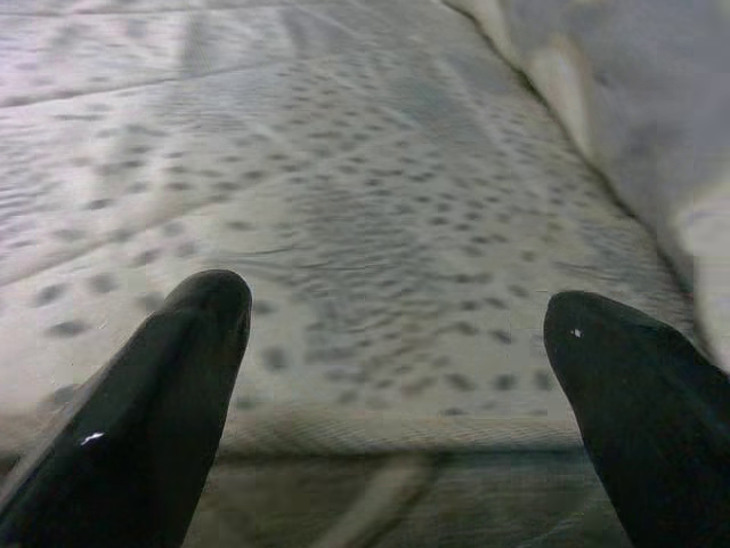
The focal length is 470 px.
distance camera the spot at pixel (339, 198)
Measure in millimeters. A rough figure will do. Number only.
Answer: 213
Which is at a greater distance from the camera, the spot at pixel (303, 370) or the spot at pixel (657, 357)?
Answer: spot at pixel (303, 370)
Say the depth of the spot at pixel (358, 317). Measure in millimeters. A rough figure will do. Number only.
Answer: 164
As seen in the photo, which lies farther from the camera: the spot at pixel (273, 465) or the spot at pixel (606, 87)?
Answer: spot at pixel (606, 87)
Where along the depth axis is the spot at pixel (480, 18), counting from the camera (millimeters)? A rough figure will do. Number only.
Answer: 518
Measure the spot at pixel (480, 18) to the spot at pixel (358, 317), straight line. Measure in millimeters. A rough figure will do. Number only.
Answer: 482
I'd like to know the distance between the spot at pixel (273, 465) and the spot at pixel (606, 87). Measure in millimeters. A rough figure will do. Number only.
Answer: 299
